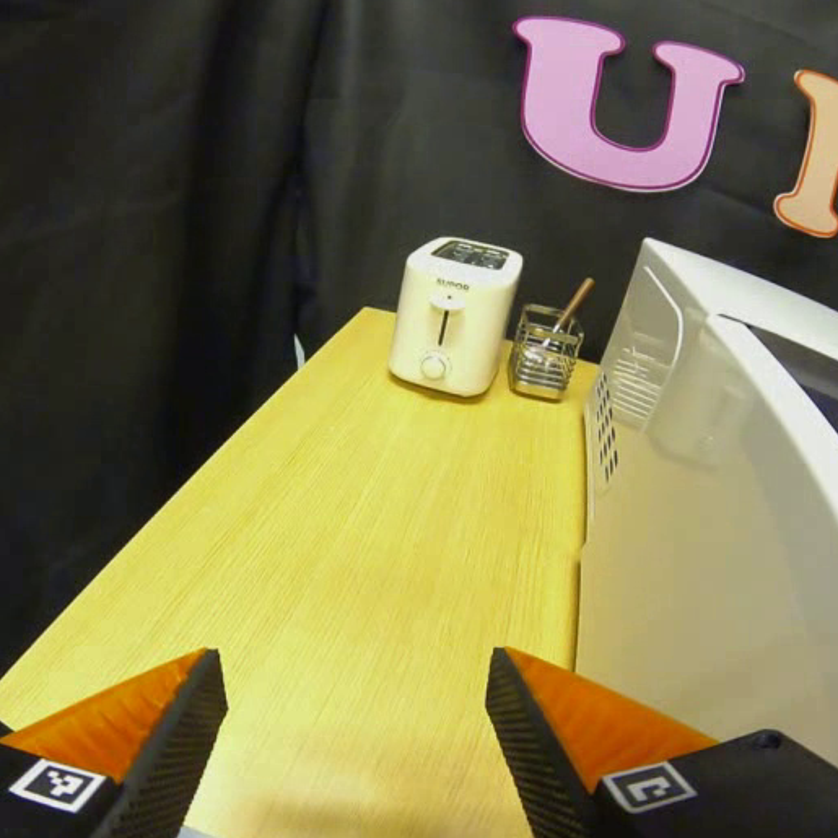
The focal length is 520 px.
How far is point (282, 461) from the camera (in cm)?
46.4
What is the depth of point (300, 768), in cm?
23.7
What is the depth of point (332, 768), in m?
0.240
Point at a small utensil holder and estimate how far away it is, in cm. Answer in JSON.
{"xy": [545, 340], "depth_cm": 59.5}
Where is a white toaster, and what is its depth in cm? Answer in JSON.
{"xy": [459, 288], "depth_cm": 51.2}
